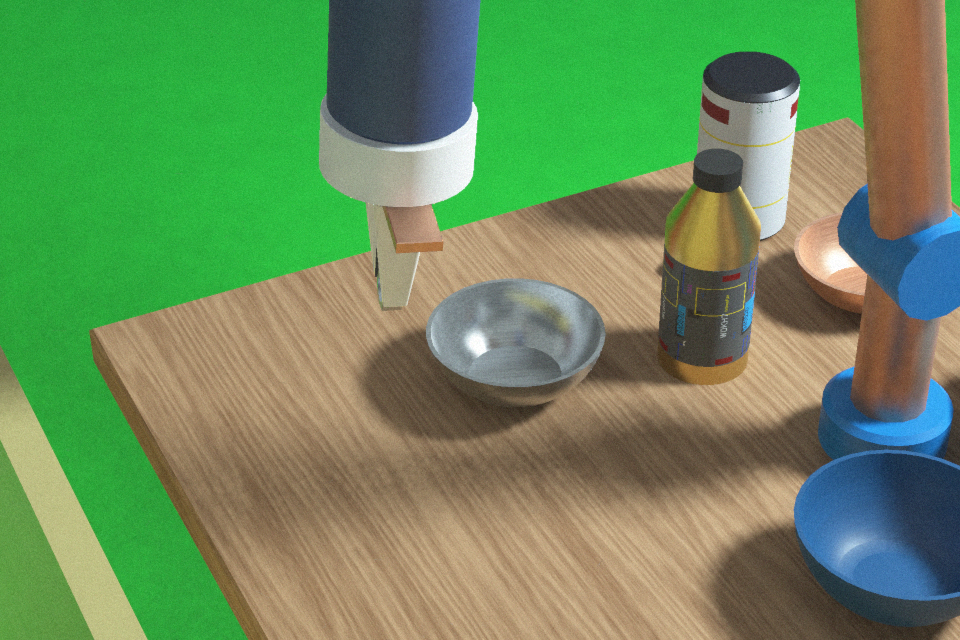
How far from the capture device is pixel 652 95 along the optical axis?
10.851ft

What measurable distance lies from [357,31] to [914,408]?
1.549 ft

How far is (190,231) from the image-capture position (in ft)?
9.820

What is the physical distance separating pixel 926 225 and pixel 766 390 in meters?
0.206

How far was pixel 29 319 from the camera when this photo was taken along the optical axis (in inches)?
110.99

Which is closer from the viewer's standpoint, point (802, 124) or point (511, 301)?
point (511, 301)

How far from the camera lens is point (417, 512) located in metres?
1.194

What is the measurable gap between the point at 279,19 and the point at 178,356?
7.466ft

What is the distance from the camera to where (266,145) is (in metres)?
3.185

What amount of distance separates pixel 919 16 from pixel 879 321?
8.29 inches

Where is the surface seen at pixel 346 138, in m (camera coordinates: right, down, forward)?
(-0.062, -0.084, 0.934)

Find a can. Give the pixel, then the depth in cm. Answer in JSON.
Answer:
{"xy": [753, 126], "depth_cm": 135.4}

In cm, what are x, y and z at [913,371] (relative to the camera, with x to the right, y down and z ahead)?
(25.6, 3.0, 118.3)

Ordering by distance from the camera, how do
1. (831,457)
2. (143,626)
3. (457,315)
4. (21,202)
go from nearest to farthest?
(831,457), (457,315), (143,626), (21,202)

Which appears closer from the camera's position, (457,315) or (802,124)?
(457,315)

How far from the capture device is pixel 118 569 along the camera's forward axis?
241.8cm

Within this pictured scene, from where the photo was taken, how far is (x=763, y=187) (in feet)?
4.546

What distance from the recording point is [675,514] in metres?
1.192

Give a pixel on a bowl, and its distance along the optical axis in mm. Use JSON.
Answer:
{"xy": [515, 340], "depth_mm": 1317}
